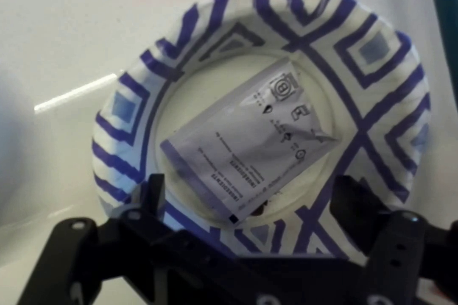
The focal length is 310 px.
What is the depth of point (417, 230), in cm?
10.6
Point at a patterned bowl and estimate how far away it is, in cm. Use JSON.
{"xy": [118, 106], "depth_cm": 12.3}
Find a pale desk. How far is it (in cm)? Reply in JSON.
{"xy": [55, 51], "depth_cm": 14.6}
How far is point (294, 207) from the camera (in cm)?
18.7
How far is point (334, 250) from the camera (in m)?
0.17
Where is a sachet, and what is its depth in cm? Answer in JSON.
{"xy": [241, 144], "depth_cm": 16.4}
